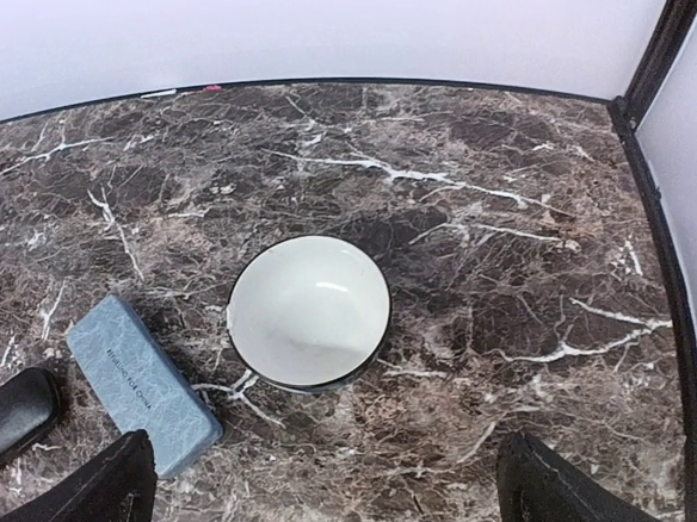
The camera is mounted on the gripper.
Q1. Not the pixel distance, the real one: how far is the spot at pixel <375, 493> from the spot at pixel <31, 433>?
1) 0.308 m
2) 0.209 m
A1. 1

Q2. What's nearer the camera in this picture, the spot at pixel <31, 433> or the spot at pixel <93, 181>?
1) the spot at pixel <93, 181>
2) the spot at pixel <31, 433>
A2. 2

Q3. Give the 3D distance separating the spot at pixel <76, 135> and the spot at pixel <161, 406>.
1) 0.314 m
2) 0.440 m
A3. 2

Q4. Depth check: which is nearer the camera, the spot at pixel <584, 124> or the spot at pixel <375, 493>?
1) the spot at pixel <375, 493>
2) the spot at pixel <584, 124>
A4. 1

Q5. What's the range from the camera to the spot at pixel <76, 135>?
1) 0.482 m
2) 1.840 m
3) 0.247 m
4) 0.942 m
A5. 1

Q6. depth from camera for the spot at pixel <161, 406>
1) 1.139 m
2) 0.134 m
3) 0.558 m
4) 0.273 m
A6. 4

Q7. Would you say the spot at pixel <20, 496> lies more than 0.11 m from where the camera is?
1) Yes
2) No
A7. 1

